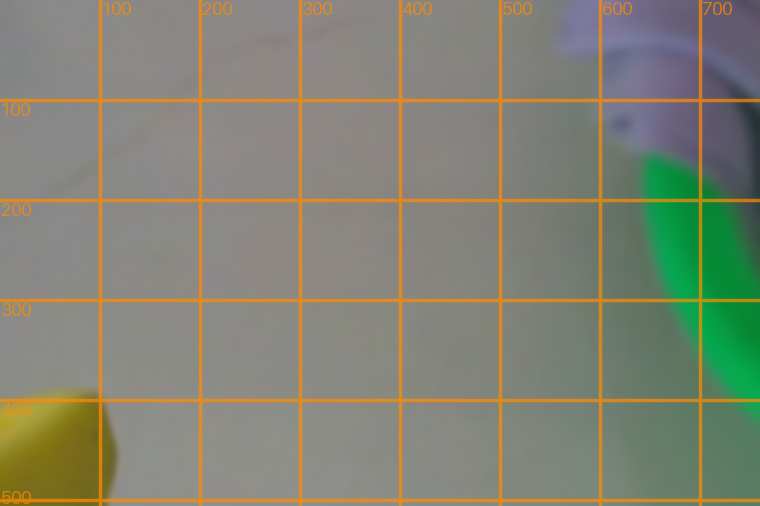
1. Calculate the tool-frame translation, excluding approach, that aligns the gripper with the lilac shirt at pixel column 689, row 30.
right: 46 millimetres / up: 23 millimetres
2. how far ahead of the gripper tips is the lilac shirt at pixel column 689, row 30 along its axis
97 millimetres
